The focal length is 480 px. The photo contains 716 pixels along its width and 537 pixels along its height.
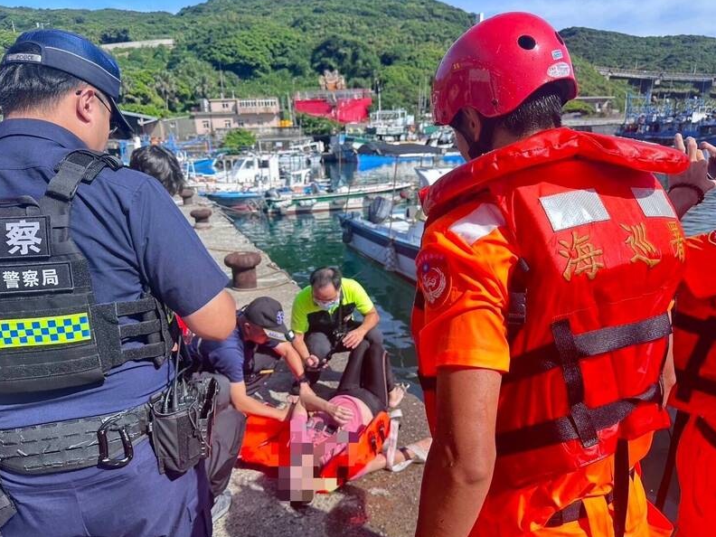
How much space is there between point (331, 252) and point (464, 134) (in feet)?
64.2

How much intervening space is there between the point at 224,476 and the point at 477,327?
224 centimetres

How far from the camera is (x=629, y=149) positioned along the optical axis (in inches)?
46.5

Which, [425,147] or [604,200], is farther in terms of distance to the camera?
[425,147]

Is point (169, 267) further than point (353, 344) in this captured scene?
No

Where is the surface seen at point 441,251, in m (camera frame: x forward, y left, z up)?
(1.08, -0.19, 0.04)

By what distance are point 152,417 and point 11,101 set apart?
112 centimetres

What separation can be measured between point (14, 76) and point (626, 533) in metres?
2.30

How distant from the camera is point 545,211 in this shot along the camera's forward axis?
1096 millimetres

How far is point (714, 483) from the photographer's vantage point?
5.36 feet

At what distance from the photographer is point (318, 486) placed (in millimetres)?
3027

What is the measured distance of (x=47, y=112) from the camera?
5.05ft

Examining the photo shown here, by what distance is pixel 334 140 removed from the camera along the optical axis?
205 ft

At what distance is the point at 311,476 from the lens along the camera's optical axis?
9.78 feet

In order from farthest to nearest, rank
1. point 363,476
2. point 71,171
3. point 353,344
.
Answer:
1. point 353,344
2. point 363,476
3. point 71,171

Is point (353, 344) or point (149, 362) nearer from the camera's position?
point (149, 362)

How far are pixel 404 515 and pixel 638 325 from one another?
226cm

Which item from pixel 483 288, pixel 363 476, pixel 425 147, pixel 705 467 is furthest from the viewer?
pixel 425 147

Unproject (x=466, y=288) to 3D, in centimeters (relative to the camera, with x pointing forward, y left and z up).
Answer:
(104, -23, -4)

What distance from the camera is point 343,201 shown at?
27514 millimetres

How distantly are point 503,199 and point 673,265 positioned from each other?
0.51 m

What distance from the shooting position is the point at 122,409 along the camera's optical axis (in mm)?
1556

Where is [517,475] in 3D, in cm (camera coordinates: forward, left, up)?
(122, -40, -53)
